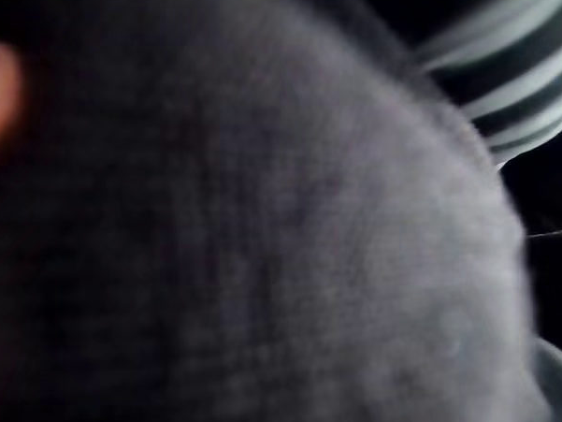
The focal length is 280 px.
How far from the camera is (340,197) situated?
7.6 cm

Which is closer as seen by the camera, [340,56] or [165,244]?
[165,244]

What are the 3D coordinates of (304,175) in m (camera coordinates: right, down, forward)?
(0.006, -0.009, 0.073)

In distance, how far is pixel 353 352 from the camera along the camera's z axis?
2.64 inches

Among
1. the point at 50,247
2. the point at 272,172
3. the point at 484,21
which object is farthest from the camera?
the point at 484,21

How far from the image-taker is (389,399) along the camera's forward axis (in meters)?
0.067

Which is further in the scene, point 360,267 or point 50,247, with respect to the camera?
point 360,267

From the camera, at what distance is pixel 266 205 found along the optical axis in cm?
6.6

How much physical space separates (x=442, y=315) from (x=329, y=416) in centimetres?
4.7

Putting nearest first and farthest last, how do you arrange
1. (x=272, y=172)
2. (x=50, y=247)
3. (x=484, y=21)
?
(x=50, y=247) < (x=272, y=172) < (x=484, y=21)

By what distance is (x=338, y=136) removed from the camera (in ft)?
0.263

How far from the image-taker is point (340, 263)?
7.1cm

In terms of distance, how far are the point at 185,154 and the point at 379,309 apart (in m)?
0.061

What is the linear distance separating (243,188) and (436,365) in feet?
0.238

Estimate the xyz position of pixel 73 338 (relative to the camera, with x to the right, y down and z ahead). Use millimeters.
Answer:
(-34, 21, 47)

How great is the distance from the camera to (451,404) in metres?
0.077

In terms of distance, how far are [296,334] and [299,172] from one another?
38 mm

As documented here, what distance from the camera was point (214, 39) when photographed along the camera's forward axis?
0.067 m

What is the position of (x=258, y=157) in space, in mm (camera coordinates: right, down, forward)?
(-5, -13, 68)

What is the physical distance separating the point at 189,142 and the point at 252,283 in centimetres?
3.3

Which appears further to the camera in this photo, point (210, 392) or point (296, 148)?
point (296, 148)

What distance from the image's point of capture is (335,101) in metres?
0.081
